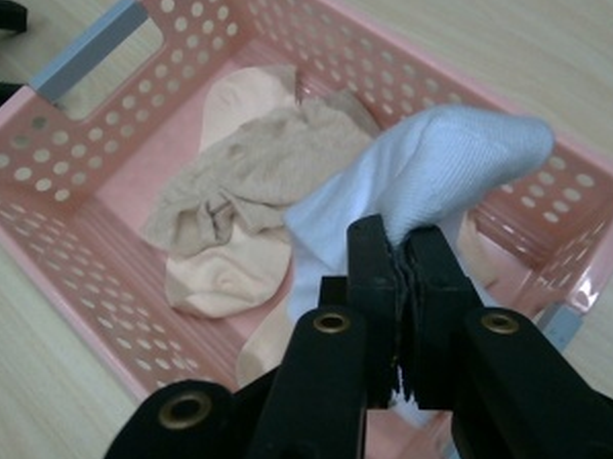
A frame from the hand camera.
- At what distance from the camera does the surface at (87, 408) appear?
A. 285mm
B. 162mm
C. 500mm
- A. 285mm
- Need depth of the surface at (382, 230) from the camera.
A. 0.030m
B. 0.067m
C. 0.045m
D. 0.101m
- D. 0.101m
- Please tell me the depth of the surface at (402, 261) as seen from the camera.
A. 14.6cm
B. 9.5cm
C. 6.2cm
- B. 9.5cm
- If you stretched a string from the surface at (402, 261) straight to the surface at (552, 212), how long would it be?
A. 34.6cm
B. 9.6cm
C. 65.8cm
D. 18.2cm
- D. 18.2cm
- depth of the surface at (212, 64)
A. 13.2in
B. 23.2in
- A. 13.2in
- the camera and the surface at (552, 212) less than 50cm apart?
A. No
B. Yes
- B. Yes
